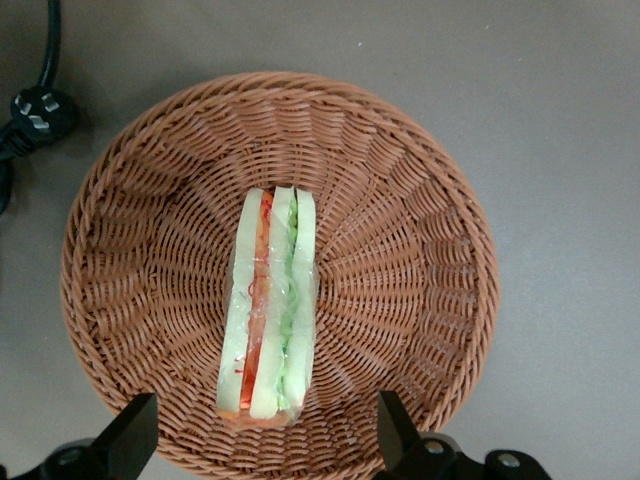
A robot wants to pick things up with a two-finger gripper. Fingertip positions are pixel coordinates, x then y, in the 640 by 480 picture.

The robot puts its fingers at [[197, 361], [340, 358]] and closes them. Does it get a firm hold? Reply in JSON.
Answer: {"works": true}

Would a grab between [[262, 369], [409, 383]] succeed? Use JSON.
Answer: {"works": false, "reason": "finger_hits_object"}

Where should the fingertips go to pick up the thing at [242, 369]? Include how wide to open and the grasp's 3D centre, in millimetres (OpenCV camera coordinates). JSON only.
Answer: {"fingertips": [[195, 334], [342, 355]], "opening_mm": 82, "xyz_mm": [-30, 55, 214]}

